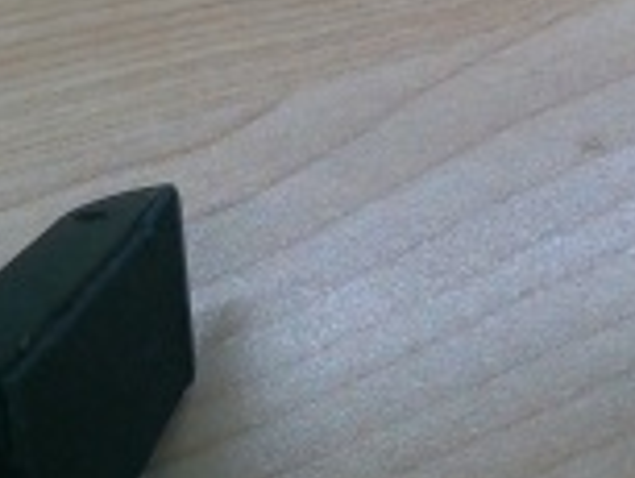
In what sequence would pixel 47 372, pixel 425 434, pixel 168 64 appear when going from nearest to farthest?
pixel 47 372 → pixel 425 434 → pixel 168 64

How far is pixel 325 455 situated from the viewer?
10.8cm

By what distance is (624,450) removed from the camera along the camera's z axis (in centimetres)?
10.4

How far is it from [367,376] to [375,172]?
1.10 inches

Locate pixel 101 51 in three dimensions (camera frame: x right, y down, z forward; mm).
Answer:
(-31, -27, 136)

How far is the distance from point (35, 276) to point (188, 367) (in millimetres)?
36

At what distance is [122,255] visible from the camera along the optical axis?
80 millimetres

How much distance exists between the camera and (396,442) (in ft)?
0.353

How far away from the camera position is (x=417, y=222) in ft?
0.389

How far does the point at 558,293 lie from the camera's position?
11.2 cm

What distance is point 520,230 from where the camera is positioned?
116 mm

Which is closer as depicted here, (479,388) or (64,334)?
(64,334)

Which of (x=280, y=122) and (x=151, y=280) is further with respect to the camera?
(x=280, y=122)

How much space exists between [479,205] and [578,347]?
23mm

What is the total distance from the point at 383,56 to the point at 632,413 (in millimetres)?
60

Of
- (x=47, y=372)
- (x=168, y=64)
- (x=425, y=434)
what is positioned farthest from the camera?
(x=168, y=64)

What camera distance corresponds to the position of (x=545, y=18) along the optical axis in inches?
5.07

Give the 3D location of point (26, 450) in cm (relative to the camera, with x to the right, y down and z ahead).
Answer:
(-2.0, 1.5, 6.7)

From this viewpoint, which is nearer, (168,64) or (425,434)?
(425,434)

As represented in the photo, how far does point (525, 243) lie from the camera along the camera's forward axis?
0.379 feet

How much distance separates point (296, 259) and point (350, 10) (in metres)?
0.040

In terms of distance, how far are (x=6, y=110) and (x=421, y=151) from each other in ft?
0.194

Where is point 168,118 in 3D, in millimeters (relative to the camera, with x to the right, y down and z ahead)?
(-20, -17, 130)
